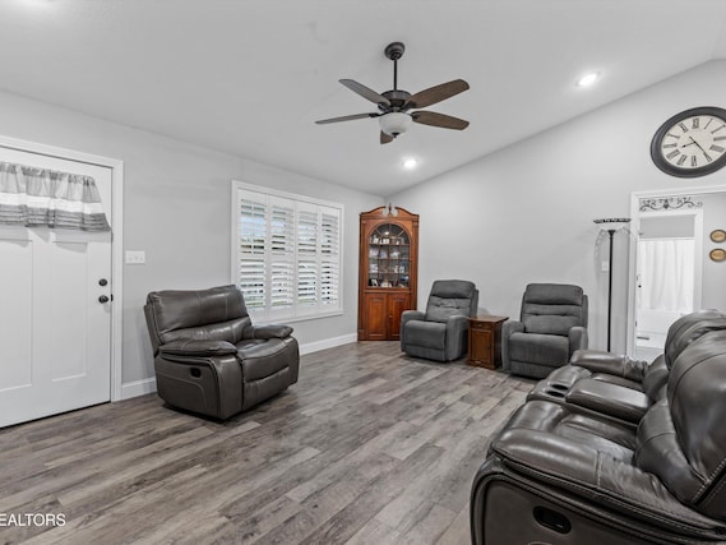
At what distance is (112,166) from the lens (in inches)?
131

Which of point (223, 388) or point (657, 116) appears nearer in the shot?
point (223, 388)

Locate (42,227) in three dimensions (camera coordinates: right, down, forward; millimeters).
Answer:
(-2567, -358, 2950)

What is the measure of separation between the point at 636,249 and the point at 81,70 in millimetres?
5856

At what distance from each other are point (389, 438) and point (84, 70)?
11.4 ft

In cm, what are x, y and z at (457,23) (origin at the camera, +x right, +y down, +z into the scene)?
(73, -193, 290)

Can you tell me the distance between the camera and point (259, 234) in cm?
464

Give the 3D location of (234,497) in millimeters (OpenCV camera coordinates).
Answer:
(-700, 1217, 2009)

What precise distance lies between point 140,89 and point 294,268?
8.82 ft

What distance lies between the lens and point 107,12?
2235 mm

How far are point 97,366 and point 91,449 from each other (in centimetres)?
100

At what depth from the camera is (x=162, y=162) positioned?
3.68 m

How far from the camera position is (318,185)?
543 centimetres

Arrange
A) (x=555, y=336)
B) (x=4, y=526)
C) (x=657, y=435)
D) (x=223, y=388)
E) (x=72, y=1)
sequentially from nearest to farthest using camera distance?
(x=657, y=435)
(x=4, y=526)
(x=72, y=1)
(x=223, y=388)
(x=555, y=336)

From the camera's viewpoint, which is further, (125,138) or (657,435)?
(125,138)

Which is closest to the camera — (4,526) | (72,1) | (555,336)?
(4,526)

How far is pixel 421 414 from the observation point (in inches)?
125

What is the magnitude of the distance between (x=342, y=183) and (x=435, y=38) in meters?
2.92

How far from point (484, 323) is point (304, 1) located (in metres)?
3.84

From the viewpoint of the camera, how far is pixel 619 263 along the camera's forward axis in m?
4.74

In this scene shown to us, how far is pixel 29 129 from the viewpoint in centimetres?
287

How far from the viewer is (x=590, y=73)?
13.0 feet

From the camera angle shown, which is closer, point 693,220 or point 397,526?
point 397,526
